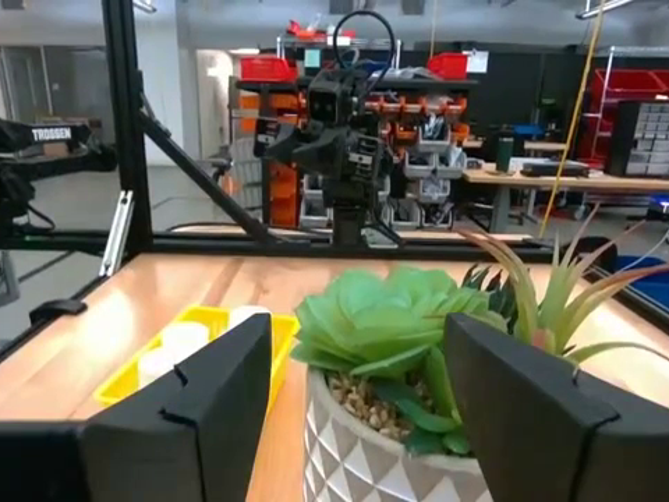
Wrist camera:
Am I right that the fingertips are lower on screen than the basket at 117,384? No.
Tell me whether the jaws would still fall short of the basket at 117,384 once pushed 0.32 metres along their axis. No
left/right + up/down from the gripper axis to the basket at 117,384 It's 5.9 inches to the left and 5.7 inches down.
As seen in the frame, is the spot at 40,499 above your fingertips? No.
